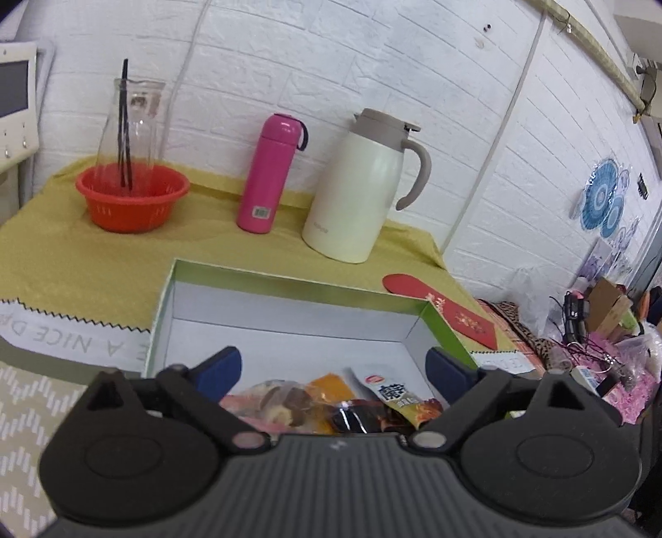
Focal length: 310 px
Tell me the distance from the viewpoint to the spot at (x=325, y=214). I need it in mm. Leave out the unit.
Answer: 513
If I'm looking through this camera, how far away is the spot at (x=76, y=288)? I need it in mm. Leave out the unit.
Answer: 235
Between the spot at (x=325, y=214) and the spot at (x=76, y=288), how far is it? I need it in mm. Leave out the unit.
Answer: 392
